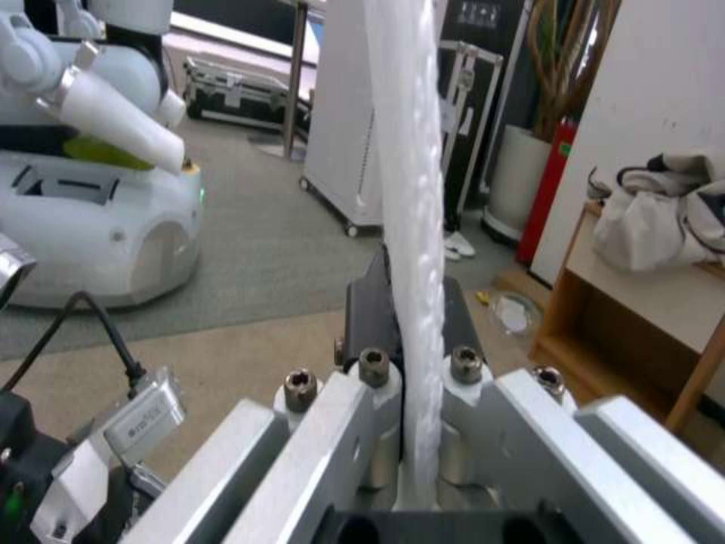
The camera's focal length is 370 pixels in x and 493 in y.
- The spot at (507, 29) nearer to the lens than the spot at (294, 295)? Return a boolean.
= False
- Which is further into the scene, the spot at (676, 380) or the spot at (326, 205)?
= spot at (326, 205)
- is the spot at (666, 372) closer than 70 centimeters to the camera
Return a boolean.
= False
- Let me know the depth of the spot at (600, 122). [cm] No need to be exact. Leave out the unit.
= 163
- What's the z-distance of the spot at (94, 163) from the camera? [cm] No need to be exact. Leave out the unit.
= 96
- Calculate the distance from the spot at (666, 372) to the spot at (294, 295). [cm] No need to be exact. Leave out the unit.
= 122
